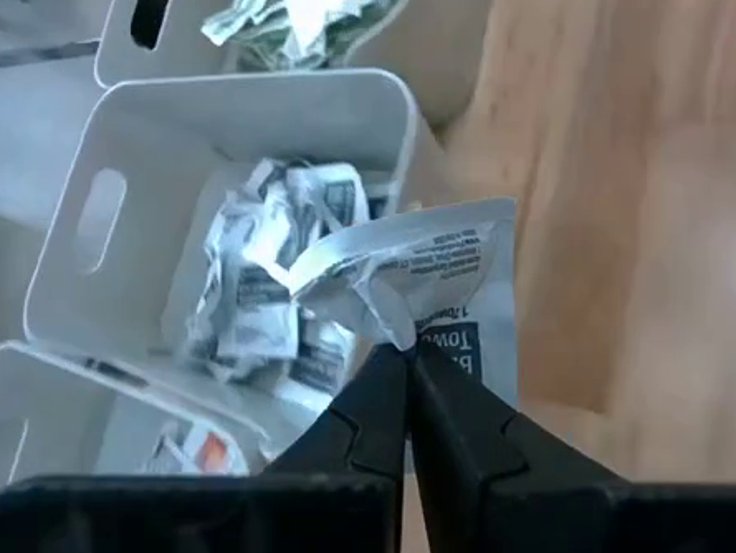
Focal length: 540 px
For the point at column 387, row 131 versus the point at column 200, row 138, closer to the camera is the point at column 387, row 131.
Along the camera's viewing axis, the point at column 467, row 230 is 0.10 m out.
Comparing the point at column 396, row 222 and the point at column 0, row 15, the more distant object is the point at column 0, row 15.
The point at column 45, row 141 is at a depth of 2.20 m.
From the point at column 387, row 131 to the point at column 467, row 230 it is 0.13 m.
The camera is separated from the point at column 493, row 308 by 0.11 m.
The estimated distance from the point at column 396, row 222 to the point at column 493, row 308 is 0.03 m.
